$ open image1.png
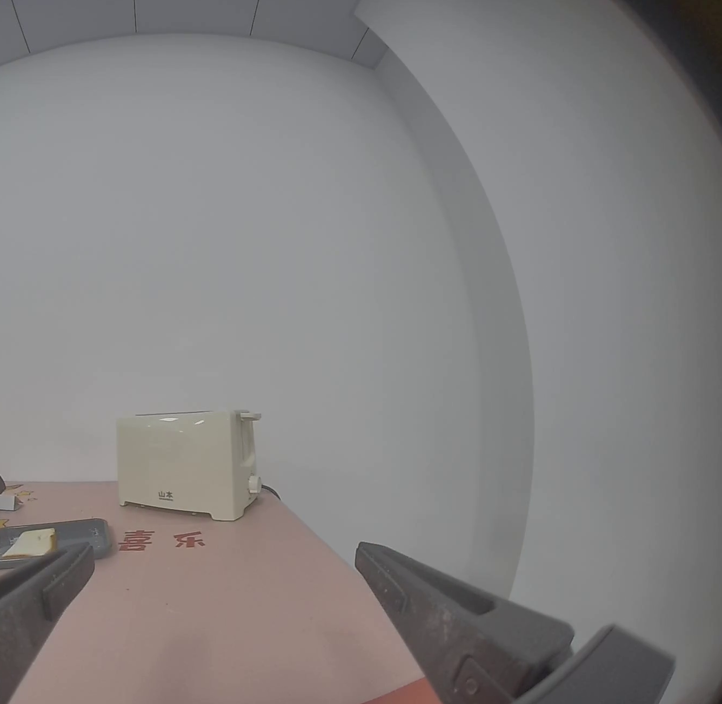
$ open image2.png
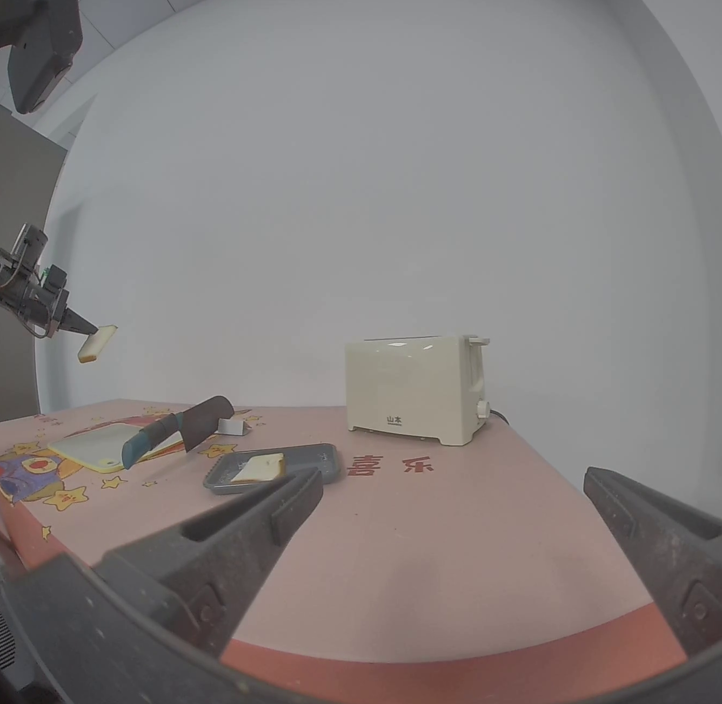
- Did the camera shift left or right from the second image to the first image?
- Right
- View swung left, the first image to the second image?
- Yes
